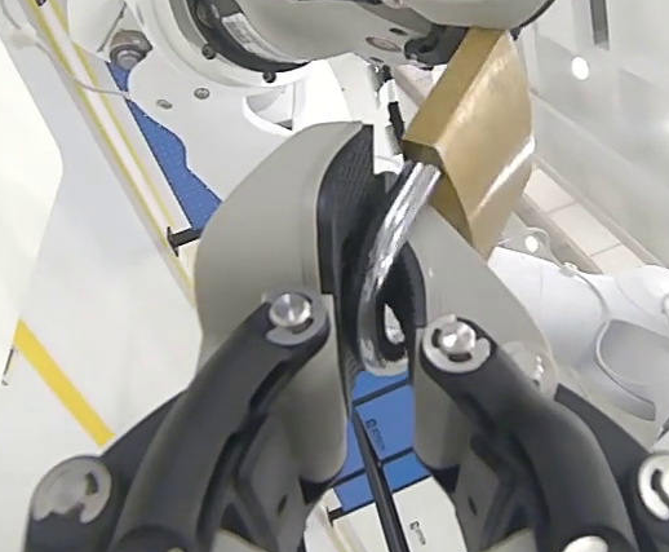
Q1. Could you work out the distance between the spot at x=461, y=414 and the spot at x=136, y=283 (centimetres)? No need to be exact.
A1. 302 cm

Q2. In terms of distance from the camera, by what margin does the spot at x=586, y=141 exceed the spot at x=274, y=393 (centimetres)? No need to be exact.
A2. 872 cm

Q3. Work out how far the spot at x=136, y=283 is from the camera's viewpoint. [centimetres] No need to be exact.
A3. 296 cm

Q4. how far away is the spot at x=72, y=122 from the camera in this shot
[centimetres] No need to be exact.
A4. 288 cm

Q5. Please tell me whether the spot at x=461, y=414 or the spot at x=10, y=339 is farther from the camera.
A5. the spot at x=10, y=339

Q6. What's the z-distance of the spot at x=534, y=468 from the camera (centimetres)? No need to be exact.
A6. 8 cm

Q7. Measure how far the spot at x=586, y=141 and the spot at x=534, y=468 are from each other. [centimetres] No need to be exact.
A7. 971 cm

